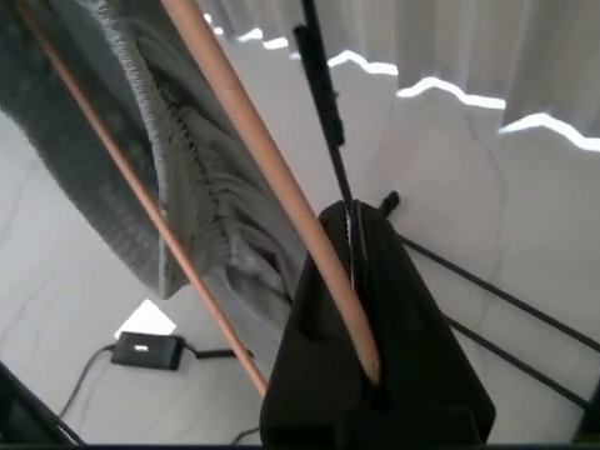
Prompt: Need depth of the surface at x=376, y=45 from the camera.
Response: 1.54 m

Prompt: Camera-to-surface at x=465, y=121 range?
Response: 1.37 m

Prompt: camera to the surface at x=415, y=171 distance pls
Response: 1.33 m

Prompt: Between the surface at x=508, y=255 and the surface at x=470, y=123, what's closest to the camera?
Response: The surface at x=508, y=255

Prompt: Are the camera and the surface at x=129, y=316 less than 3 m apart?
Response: Yep

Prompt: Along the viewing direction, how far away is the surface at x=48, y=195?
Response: 1.73 m

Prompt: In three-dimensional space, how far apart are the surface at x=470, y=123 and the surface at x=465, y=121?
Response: 0.02 m

